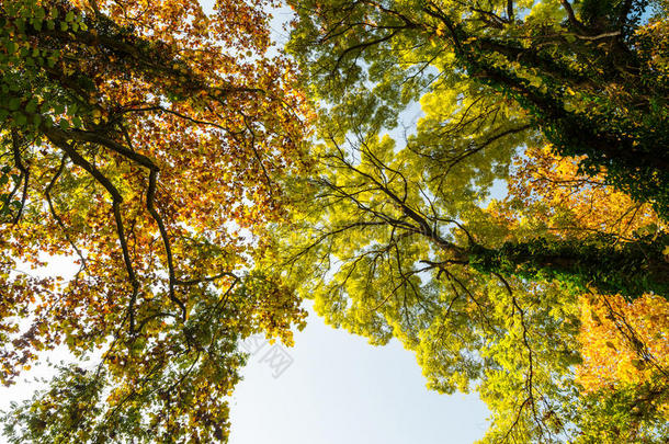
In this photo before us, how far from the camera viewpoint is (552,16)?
6.63 metres

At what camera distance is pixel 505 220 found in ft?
31.3

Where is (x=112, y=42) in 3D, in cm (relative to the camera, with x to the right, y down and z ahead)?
(-360, -291, 446)

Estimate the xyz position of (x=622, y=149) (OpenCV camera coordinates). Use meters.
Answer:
(4.15, -1.04, 3.97)

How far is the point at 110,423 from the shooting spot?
416 cm

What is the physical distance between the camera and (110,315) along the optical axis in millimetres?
4766

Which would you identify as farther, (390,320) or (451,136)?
(390,320)

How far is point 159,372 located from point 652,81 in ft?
30.4

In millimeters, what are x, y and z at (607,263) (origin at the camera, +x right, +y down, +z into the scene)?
(3921, 600, 3965)

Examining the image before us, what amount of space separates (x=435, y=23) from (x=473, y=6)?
1958mm

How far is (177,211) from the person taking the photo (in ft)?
19.5

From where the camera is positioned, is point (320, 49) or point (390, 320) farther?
point (390, 320)

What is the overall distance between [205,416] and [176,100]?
557 centimetres

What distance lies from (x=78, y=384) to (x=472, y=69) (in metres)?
8.17

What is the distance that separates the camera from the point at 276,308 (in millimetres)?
5539

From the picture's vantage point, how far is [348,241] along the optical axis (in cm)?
1044

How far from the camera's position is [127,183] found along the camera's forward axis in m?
5.66

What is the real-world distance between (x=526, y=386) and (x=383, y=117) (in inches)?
298

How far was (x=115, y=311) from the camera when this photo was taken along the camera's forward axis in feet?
16.0

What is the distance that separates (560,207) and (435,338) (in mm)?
5235

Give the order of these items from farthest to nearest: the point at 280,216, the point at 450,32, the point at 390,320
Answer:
the point at 390,320
the point at 280,216
the point at 450,32

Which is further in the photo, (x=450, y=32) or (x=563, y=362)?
(x=563, y=362)

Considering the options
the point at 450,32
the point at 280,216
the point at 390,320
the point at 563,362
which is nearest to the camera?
the point at 450,32
